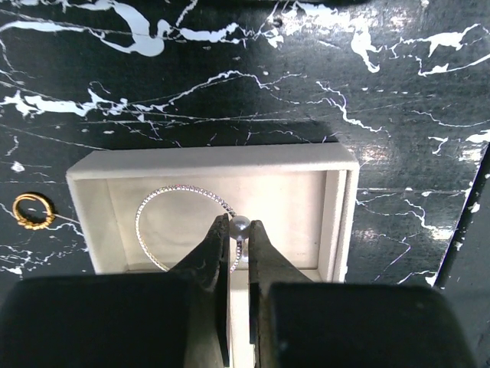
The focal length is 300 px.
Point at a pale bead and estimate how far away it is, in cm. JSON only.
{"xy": [239, 224], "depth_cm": 13.7}
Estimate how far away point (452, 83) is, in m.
0.147
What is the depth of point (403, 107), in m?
0.152
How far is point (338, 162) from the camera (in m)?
0.132
